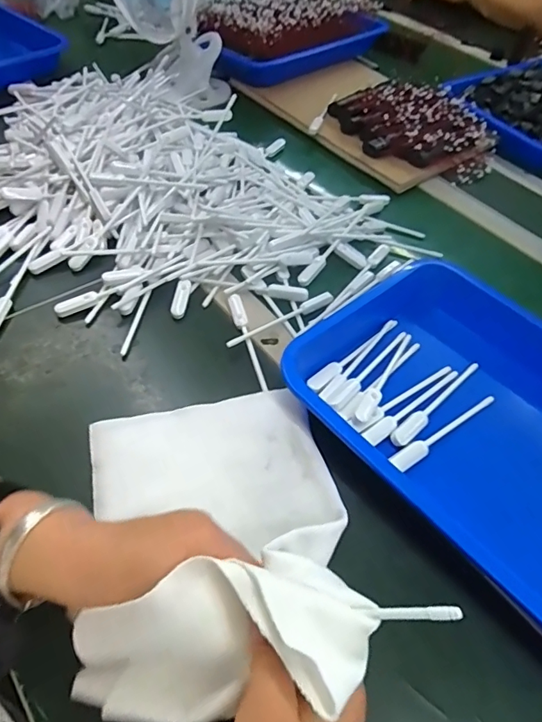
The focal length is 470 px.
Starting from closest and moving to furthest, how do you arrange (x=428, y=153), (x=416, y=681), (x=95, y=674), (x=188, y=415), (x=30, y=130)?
(x=95, y=674) → (x=416, y=681) → (x=188, y=415) → (x=30, y=130) → (x=428, y=153)

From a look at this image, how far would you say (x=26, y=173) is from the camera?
554mm

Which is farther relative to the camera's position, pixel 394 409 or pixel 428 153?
pixel 428 153

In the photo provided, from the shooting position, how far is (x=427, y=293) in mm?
528

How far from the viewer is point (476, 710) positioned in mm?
321

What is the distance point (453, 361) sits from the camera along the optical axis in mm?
497

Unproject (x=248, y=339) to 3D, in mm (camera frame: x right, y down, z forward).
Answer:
(-23, -22, 475)

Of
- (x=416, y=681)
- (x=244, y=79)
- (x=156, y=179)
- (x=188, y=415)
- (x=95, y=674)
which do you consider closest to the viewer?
(x=95, y=674)

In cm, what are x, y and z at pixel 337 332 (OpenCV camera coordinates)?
(6.9, -2.9, 48.9)

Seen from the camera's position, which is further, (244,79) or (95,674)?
(244,79)

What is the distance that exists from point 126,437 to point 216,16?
2.755 ft

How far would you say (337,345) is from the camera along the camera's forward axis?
1.575 feet

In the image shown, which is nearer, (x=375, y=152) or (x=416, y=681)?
(x=416, y=681)

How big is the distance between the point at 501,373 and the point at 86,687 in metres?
0.466

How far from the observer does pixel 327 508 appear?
37.7 centimetres

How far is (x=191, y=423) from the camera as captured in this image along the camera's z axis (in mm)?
415

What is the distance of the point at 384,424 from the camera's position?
1.400ft

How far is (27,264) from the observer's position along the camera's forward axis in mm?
509

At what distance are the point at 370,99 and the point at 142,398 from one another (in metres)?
0.627

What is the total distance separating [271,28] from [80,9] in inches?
19.34

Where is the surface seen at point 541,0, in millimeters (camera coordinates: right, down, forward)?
(633, -845, 1099)

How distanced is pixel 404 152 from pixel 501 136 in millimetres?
194

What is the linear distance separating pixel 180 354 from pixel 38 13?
97.4cm
